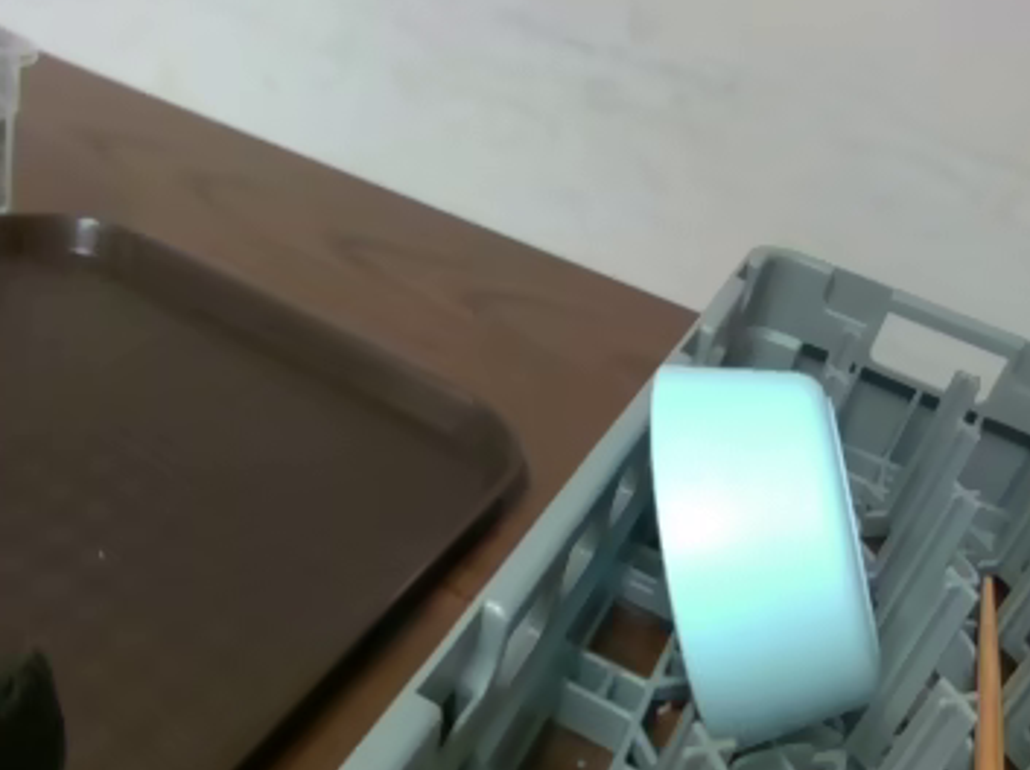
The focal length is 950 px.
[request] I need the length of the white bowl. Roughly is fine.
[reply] 0.10m.
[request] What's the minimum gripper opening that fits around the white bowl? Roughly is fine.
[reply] It measures about 0.05m.
